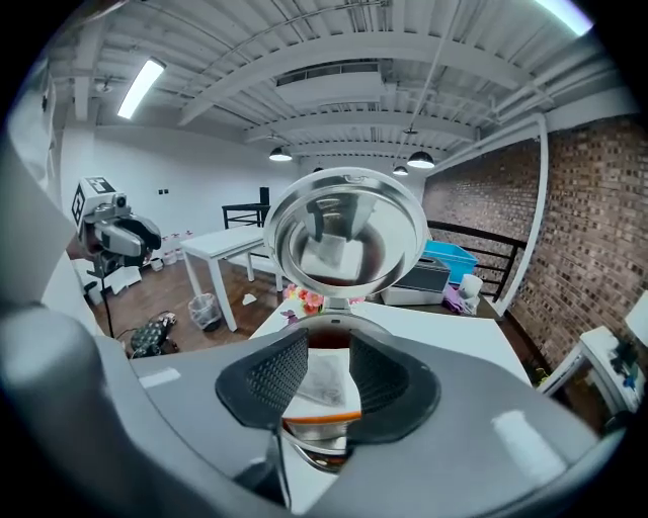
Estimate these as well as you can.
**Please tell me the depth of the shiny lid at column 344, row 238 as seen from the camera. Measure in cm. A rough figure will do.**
11 cm

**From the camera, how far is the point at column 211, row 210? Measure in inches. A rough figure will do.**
129 in

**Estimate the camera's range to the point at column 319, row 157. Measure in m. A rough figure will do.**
5.08 m

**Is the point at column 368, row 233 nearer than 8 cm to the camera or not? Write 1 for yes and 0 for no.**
0

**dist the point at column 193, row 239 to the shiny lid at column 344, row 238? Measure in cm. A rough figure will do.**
170 cm

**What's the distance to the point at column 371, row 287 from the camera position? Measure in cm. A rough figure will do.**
15 cm

